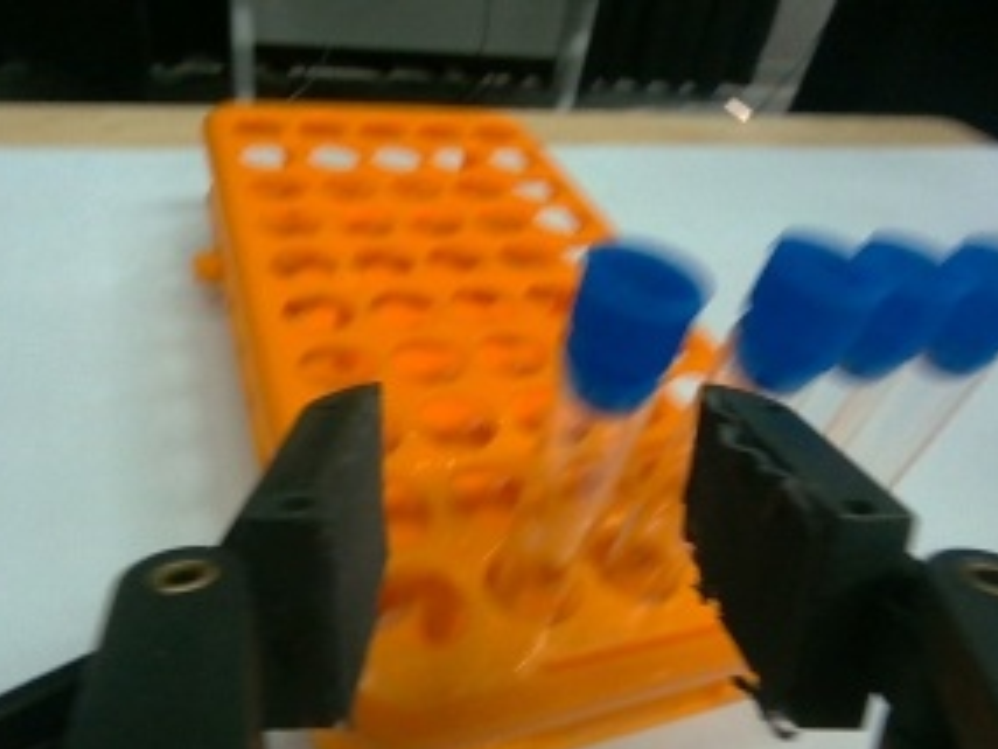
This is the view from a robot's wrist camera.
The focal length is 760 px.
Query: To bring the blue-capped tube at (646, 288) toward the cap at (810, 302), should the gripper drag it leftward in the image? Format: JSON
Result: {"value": "no"}
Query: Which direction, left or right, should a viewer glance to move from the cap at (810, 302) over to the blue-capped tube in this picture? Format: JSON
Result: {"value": "left"}
